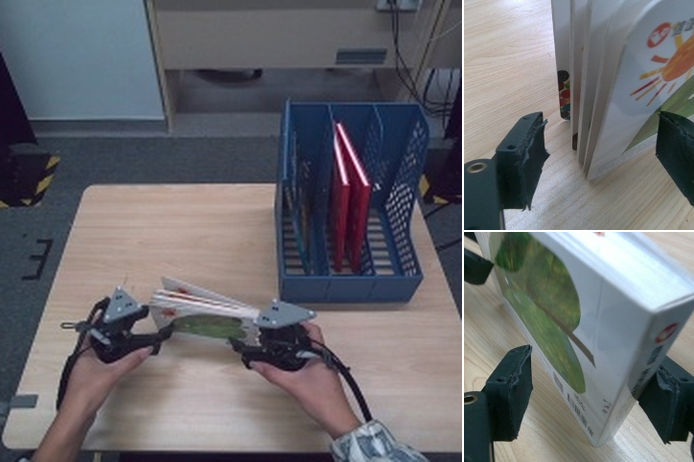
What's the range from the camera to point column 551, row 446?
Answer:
About 14.3 cm from the camera.
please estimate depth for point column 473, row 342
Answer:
The camera is 19.5 cm from point column 473, row 342.
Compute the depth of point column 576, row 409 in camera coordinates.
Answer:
14.0 cm from the camera.
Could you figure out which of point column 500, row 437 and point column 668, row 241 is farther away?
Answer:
I'd go with point column 668, row 241.
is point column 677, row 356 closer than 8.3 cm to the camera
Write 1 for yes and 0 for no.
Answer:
0
